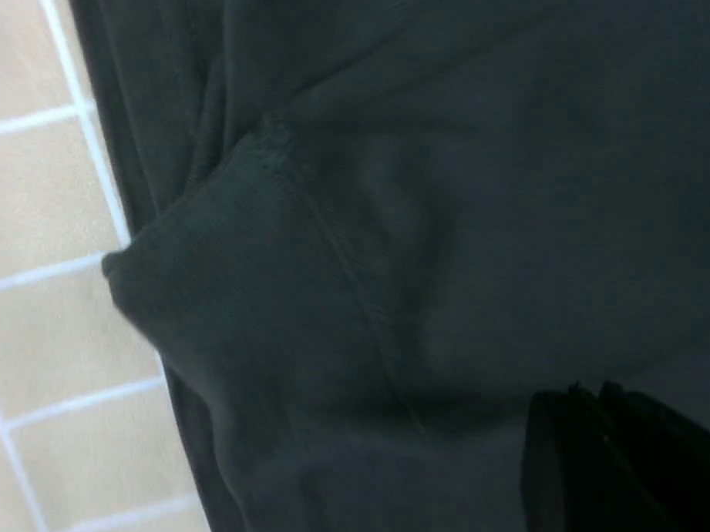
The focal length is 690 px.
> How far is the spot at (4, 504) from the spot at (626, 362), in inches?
7
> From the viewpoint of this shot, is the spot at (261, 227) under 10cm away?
no
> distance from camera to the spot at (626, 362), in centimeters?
21
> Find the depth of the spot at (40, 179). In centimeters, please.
18
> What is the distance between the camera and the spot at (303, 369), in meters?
0.20
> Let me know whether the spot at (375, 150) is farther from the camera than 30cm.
no
